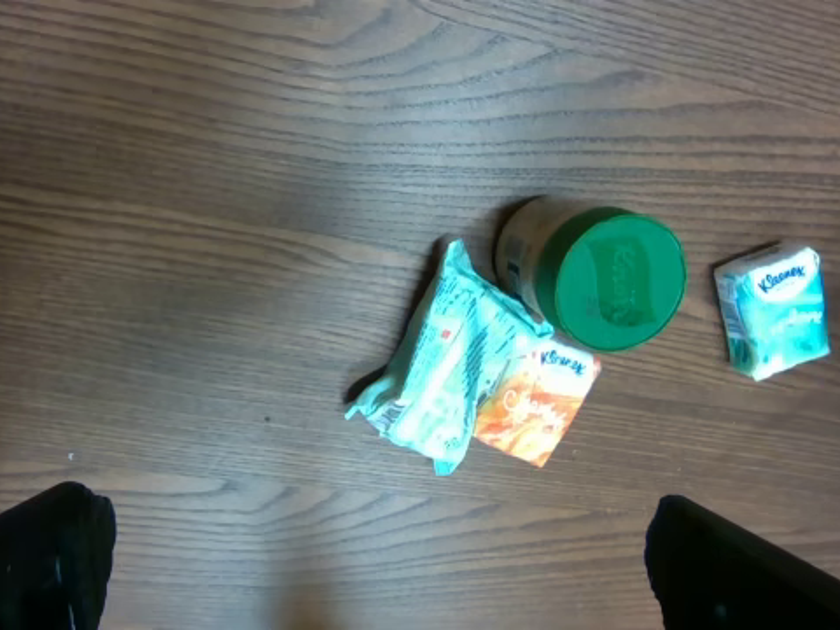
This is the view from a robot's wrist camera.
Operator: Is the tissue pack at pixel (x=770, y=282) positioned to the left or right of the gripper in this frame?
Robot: right
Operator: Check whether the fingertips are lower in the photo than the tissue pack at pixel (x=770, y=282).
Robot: yes
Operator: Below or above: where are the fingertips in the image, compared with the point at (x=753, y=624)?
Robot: above
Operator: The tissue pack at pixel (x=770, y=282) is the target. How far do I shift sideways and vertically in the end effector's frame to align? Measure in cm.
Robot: right 23.1 centimeters, down 5.5 centimeters
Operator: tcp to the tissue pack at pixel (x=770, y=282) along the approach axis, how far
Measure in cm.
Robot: around 23.5 centimeters
